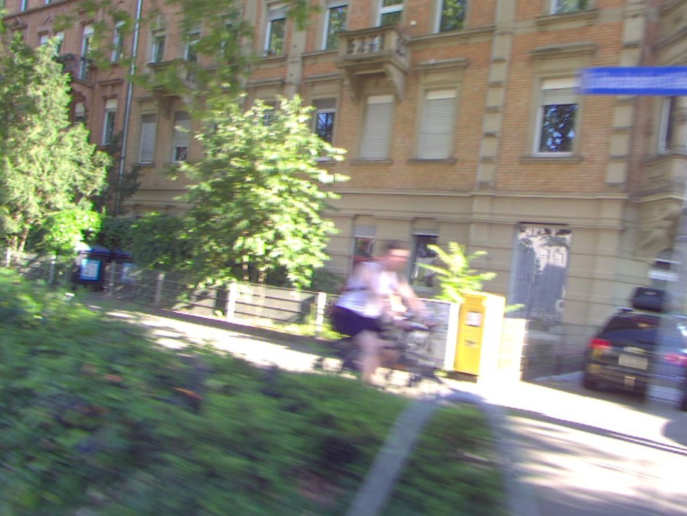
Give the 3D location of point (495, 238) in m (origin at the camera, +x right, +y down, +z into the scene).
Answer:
(4.12, -0.51, 15.78)

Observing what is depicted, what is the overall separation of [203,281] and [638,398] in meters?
9.31

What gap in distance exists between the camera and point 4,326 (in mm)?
4336

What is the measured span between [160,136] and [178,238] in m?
11.8

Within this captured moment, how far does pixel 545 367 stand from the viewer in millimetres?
10799

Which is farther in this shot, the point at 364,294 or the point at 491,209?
the point at 491,209

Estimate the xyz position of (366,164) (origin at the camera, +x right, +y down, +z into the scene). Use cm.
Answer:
(78, -280, 1892)

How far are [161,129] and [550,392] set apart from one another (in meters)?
21.3

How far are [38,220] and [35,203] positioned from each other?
45.5 inches

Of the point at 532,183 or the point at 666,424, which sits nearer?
the point at 666,424

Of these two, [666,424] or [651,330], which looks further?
[651,330]

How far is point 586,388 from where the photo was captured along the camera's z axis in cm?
966

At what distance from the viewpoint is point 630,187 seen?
13897 millimetres

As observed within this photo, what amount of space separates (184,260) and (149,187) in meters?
11.5

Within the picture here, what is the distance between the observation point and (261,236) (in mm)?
12843

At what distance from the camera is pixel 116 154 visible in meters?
23.9

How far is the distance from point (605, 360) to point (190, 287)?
8850mm

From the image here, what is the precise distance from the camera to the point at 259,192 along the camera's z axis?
43.5ft

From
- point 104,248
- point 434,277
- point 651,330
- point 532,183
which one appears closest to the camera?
point 651,330

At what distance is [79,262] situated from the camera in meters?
19.1

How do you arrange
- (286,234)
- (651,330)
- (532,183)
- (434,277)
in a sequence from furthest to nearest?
(434,277) > (532,183) > (286,234) > (651,330)

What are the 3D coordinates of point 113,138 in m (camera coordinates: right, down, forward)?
(-9.93, -4.99, 27.96)

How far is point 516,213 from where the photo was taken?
1541 centimetres
